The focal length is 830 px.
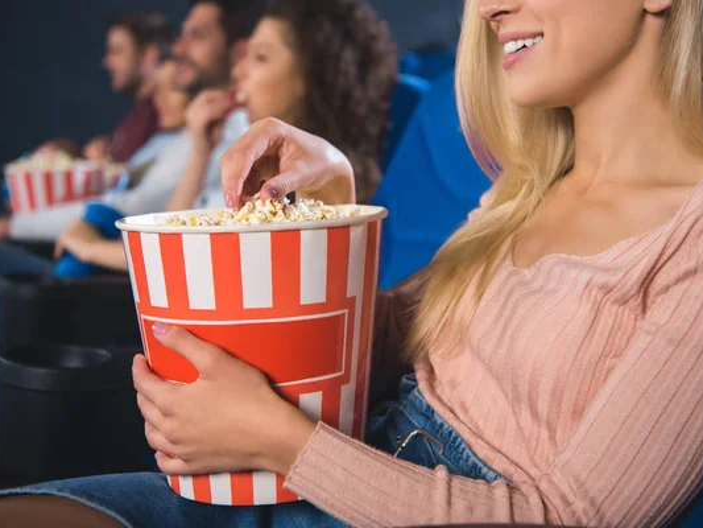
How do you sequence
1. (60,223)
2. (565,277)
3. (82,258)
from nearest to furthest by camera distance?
(565,277)
(82,258)
(60,223)

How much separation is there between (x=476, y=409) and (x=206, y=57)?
9.08 feet

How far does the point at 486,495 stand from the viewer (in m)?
0.71

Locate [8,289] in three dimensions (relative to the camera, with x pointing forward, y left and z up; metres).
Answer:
(1.64, 0.68, -0.05)

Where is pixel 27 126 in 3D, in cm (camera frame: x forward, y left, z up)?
(516, 202, 86)

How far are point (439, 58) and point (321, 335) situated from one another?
1.80m

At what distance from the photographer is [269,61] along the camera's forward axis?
2365mm

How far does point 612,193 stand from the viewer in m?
0.91

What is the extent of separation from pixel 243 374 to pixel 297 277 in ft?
0.32

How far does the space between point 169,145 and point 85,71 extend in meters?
2.49

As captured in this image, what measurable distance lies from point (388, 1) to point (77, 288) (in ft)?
8.67

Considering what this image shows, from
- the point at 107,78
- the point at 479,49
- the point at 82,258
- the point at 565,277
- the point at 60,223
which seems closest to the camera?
the point at 565,277

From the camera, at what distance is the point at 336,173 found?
1032 mm

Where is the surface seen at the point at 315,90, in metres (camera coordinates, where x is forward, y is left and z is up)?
(2.36, 0.10, 0.49)

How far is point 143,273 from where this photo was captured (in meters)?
0.75

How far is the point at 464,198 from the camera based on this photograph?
5.78ft

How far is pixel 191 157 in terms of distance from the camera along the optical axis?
8.39 ft

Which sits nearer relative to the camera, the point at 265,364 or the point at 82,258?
the point at 265,364

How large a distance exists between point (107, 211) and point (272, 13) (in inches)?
29.0

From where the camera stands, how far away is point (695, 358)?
67cm

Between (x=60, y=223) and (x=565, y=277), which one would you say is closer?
(x=565, y=277)

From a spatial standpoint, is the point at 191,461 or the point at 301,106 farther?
the point at 301,106

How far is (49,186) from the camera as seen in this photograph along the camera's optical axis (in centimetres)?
286
